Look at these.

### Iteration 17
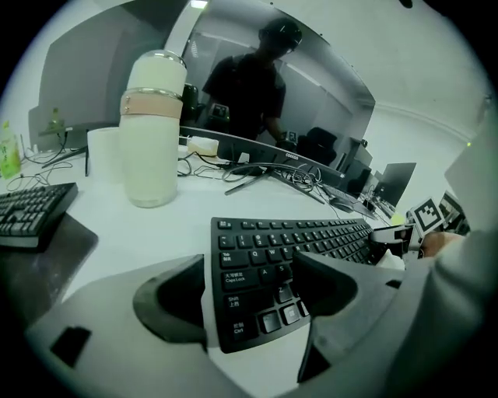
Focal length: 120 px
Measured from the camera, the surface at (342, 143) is 32.1 centimetres away.
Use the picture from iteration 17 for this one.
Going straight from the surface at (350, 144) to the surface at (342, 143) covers 4.7 centimetres.

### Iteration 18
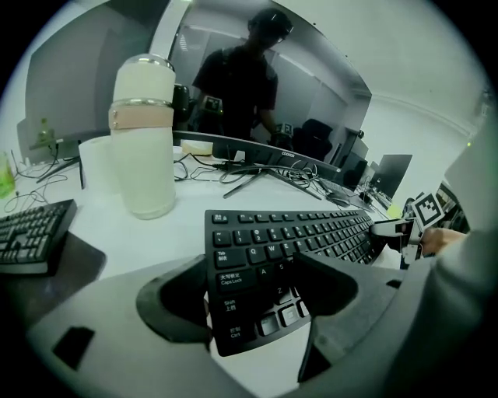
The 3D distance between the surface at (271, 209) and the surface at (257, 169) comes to 19.8 centimetres.
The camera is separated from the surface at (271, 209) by 25.3 centimetres.
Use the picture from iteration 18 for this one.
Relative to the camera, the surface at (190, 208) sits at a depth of 19.4 centimetres.
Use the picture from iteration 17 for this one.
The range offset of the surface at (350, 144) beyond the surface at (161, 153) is 21.4 centimetres.
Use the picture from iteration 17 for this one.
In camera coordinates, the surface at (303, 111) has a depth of 23.8 centimetres.
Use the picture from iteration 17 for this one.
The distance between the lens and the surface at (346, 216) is 34.2 centimetres.
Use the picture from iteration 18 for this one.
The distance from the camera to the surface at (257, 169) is 40.6 centimetres.
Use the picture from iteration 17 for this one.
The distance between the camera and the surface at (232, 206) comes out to 21.6 centimetres.
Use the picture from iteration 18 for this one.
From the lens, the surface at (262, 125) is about 23.6 centimetres away.
